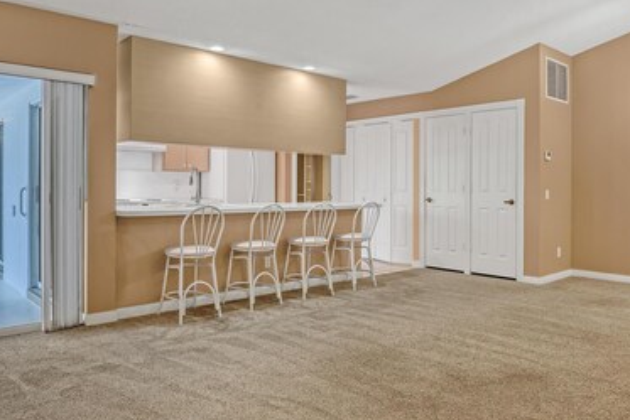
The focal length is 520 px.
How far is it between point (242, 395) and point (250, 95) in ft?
12.3

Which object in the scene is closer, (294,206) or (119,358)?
(119,358)

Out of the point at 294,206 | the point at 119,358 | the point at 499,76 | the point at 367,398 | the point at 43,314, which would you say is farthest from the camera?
the point at 499,76

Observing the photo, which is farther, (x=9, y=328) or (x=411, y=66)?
(x=411, y=66)

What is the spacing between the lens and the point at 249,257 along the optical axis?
5137 mm

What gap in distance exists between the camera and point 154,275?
4.97m

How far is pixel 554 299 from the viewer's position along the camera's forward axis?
5.66 m

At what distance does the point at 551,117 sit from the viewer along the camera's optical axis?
666 centimetres

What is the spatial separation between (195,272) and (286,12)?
8.51 feet

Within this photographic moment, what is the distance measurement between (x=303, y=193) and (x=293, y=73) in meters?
2.26

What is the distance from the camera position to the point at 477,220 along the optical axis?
7.08 metres

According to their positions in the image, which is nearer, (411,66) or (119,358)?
(119,358)

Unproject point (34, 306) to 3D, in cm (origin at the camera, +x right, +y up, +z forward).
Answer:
(-266, -90, 503)

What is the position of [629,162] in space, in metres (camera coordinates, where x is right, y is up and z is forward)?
(4.05, 0.62, 6.59)

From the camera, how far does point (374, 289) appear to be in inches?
242

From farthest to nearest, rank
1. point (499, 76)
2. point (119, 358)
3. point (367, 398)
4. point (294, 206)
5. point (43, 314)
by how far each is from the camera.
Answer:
point (499, 76), point (294, 206), point (43, 314), point (119, 358), point (367, 398)

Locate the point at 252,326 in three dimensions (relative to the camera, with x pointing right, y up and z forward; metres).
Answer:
(-0.54, -0.99, 4.54)

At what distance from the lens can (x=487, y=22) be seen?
5507 mm

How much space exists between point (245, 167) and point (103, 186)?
304cm

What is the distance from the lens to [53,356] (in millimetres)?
3755

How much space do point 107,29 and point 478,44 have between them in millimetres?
4139

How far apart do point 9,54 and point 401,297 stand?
430 centimetres

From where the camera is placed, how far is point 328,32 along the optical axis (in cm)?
530
